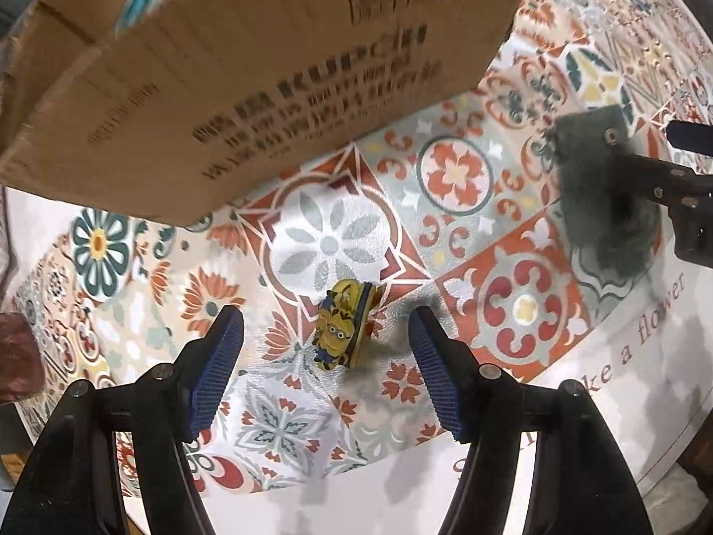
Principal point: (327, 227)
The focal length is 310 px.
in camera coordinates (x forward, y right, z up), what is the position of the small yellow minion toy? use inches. [6.1, 0.4, -1.9]
